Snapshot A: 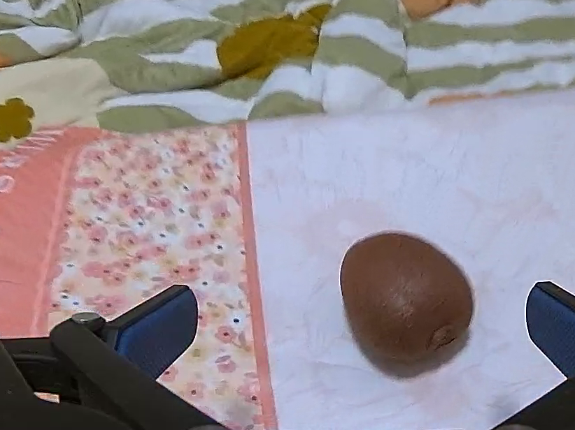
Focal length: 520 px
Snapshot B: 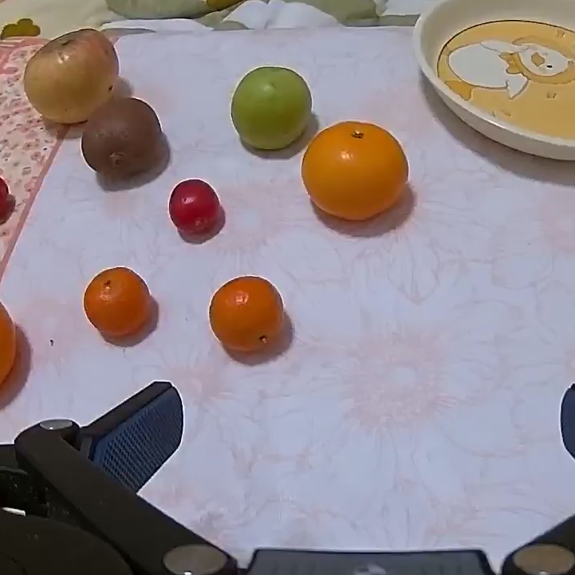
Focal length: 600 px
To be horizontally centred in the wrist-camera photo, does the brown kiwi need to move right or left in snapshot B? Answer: right
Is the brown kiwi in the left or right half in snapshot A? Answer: right
